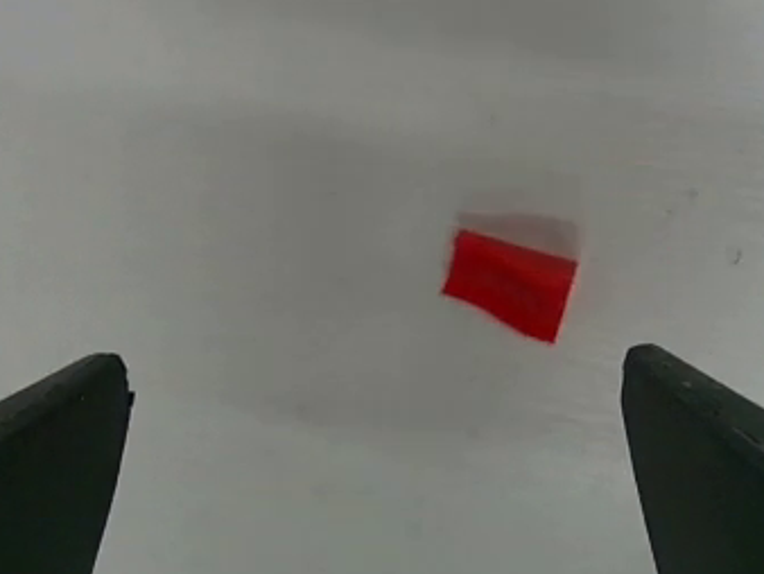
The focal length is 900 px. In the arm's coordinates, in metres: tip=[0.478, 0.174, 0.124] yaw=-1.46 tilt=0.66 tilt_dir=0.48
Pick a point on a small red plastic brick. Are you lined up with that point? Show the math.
Small red plastic brick: at (502, 279)
Where the gripper would land if lowered straight down: (475, 243)
Offset right in the image ≈ 0.008 m
Offset up in the image ≈ -0.007 m
Image right, in the arm's axes = (cos(yaw), sin(yaw)) = (cos(-1.46), sin(-1.46)) = (0.111, -0.994)
Image up, in the arm's axes = (-sin(yaw), cos(yaw)) = (0.994, 0.111)
Move = offset right · image right + offset up · image up = 0.008 · (0.111, -0.994) + (-0.007) · (0.994, 0.111) = (-0.006, -0.009) m
New position = tip + move = (0.478, 0.174) + (-0.006, -0.009) = (0.472, 0.165) m
Distance to move = √((-0.006)² + (-0.009)²) = 0.011 m
Lined up (within 0.02 m)? 0.011 < 0.02, so yes
